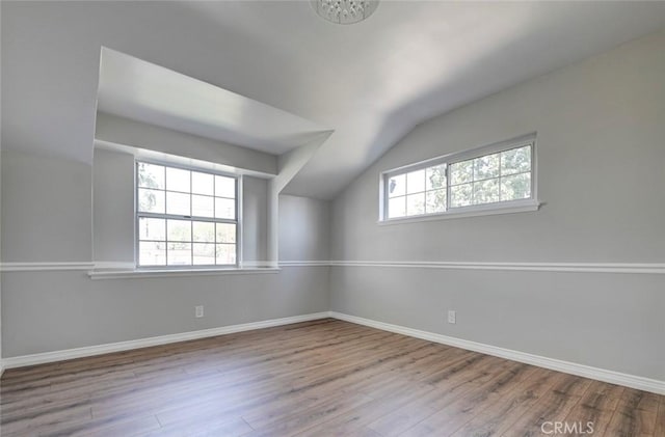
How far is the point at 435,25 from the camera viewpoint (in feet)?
6.87

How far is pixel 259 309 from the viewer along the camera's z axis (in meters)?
4.04

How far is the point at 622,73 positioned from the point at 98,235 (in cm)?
461

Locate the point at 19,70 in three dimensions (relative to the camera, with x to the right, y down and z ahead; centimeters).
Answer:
(-198, -94, 202)

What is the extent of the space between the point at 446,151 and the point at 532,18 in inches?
57.5

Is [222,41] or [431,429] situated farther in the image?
[222,41]

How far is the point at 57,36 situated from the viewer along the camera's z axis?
188 cm

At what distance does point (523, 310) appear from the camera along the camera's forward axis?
275 cm

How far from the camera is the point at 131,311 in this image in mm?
3117

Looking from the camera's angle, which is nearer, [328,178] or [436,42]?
[436,42]

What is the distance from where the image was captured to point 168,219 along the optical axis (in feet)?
11.9

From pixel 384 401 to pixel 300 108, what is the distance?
2483 millimetres

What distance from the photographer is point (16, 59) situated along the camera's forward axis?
1.95 metres

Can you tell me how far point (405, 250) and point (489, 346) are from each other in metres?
1.29

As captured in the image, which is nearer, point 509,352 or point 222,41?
point 222,41

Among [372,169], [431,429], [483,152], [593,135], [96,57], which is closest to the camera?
[431,429]

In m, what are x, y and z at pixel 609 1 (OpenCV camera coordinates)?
(1.67, -1.31, 1.93)

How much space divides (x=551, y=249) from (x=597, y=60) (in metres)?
1.49

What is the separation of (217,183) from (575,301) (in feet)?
12.7

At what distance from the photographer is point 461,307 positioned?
10.4 ft

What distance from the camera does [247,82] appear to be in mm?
2564

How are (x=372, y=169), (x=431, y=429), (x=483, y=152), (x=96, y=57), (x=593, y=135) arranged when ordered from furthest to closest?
(x=372, y=169), (x=483, y=152), (x=593, y=135), (x=96, y=57), (x=431, y=429)

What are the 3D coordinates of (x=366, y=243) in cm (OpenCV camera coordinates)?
(45, 33, 426)
